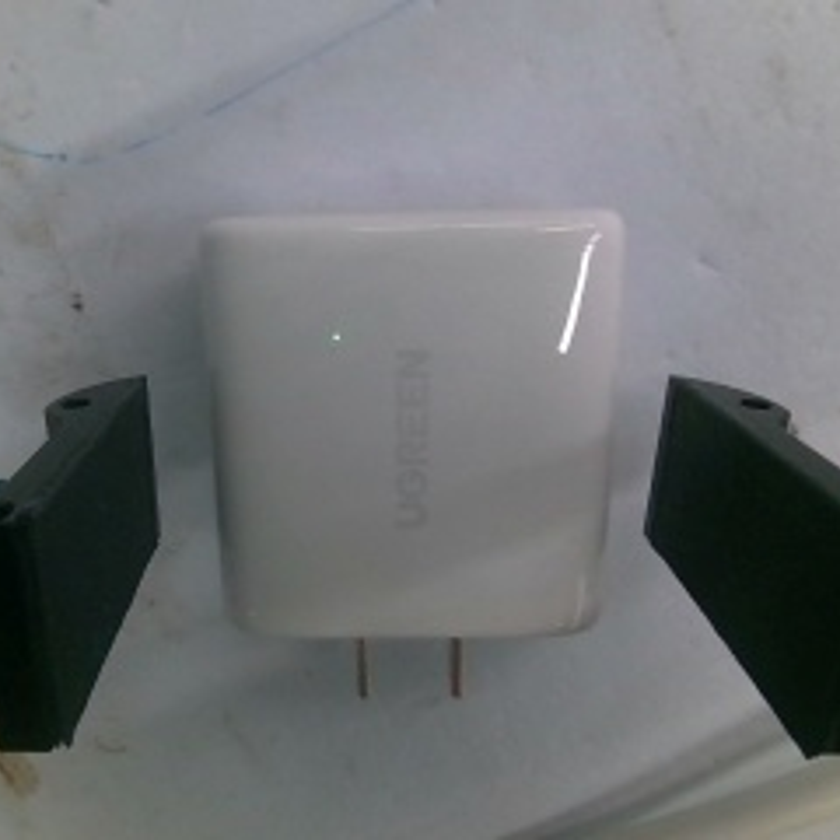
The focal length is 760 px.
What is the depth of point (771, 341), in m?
0.10
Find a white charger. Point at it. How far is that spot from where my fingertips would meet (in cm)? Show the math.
Where the fingertips would meet: at (405, 463), depth ~ 11.2 cm
White charger: at (411, 330), depth ~ 8.0 cm
Ahead = object depth - fingertip depth = 8.0 - 11.2 = -3.2 cm
Right of the fingertips ~ -0.2 cm
Down from the fingertips ~ -1.6 cm
Total distance = sqrt(ahead**2 + right**2 + down**2) = sqrt((-3.2)**2 + (-0.2)**2 + (-1.6)**2) = 3.6 cm
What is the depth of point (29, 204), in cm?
10.6
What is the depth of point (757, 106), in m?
0.10
